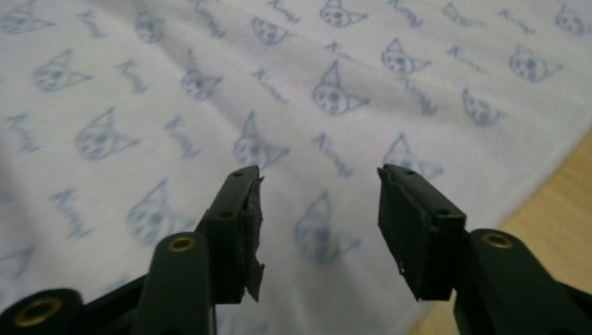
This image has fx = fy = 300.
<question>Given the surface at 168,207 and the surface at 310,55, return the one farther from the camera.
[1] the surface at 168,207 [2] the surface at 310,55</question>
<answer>2</answer>
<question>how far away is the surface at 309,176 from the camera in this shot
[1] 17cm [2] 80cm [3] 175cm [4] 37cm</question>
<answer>1</answer>
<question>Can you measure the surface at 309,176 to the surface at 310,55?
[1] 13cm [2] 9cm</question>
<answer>2</answer>
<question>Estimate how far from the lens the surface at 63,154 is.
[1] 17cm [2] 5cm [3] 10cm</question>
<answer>1</answer>
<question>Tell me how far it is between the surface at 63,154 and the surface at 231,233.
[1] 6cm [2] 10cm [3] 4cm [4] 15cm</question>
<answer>4</answer>
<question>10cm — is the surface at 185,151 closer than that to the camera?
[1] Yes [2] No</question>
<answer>2</answer>
